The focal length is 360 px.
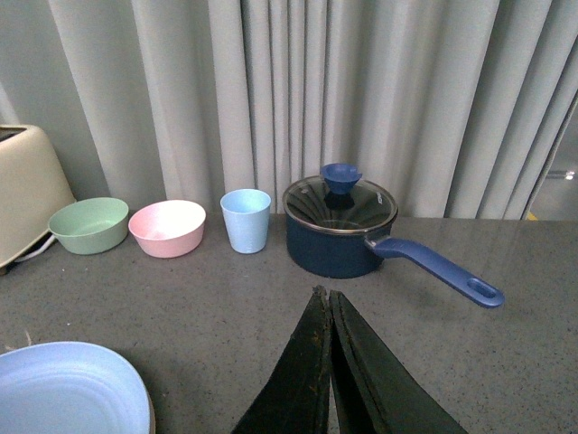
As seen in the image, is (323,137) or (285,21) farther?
(323,137)

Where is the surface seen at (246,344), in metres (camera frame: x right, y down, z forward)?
(-0.050, 0.143, 0.419)

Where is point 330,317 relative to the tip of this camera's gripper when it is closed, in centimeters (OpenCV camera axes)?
(0.2, 0.0, -1.5)

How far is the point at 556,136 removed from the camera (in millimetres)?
577

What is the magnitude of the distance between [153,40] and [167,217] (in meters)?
0.28

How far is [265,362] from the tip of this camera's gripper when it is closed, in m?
0.33

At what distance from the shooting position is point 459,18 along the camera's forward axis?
50.1cm

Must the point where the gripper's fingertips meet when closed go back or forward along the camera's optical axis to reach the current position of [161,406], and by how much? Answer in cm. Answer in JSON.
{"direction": "forward", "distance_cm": 25.2}

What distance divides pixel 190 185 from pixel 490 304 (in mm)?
507

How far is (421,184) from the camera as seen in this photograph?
0.66 m

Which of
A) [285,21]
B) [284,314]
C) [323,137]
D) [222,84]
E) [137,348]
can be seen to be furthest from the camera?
[323,137]

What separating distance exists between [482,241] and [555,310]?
163mm

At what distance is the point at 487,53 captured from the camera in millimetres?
537

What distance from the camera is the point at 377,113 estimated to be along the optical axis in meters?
0.59

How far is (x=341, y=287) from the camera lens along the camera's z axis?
0.51m

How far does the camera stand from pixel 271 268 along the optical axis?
21.39 inches

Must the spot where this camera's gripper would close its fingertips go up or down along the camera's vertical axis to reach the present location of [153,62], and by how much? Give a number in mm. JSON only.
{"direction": "up", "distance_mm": 253}

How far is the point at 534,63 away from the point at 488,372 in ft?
1.45

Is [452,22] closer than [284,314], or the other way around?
[284,314]

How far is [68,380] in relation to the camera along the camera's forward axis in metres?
0.36

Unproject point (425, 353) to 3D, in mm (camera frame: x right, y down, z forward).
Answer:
(158, 152, 413)

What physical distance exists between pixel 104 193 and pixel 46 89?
197mm

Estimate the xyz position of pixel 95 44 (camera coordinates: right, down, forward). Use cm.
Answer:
(-28.7, -26.1, 52.7)

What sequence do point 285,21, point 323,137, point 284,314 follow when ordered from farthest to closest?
point 323,137
point 285,21
point 284,314

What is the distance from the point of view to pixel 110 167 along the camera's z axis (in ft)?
2.08

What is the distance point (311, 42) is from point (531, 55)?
313mm

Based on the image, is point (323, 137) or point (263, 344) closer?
point (263, 344)
